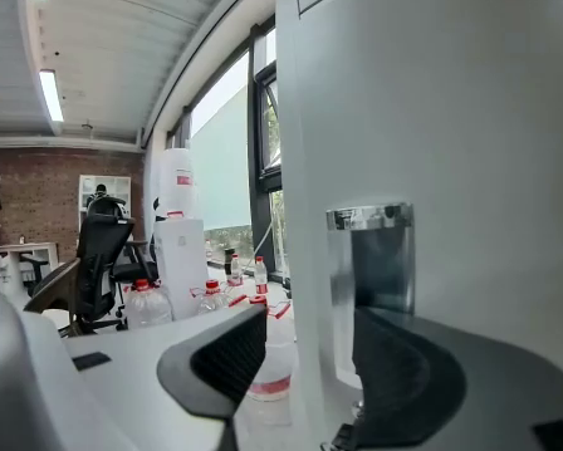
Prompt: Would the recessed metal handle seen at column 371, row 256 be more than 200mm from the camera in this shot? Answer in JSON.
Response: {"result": false}

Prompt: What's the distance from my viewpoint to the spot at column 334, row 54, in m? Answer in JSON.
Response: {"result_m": 0.09}

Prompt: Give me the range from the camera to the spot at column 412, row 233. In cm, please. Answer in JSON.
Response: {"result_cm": 8}

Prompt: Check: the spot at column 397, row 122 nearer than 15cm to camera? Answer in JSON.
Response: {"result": true}

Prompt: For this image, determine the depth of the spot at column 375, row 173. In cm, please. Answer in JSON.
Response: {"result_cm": 9}

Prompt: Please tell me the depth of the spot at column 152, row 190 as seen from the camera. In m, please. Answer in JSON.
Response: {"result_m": 2.93}

